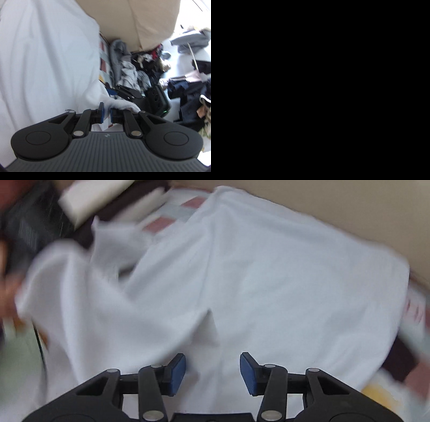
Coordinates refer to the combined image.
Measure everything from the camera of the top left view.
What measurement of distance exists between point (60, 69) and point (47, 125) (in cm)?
24.9

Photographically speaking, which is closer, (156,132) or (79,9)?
(156,132)

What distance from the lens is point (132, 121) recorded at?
0.080 m

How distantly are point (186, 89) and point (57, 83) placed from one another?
124.9cm

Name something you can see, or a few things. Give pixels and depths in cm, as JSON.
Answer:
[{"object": "white garment", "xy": [39, 59], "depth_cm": 21.1}, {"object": "grey garment", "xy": [118, 55], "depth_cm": 76.9}]

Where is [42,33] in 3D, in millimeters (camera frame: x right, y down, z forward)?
(-188, -153, 215)

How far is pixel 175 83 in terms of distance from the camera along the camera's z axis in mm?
1012

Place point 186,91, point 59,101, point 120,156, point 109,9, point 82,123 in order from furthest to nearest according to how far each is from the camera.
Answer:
point 186,91 > point 109,9 > point 59,101 > point 82,123 > point 120,156

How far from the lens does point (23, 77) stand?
16.1cm

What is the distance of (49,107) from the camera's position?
21.9 centimetres

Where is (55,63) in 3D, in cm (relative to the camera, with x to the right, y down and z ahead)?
(-15.4, -6.5, 26.3)

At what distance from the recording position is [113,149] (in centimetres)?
4.9

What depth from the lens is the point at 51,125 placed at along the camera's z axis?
0.066 metres

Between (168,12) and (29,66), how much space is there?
2.319 feet

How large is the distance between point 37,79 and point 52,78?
0.051 meters

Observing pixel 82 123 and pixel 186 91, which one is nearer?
pixel 82 123

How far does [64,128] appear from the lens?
6.7cm

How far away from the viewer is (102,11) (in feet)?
1.251
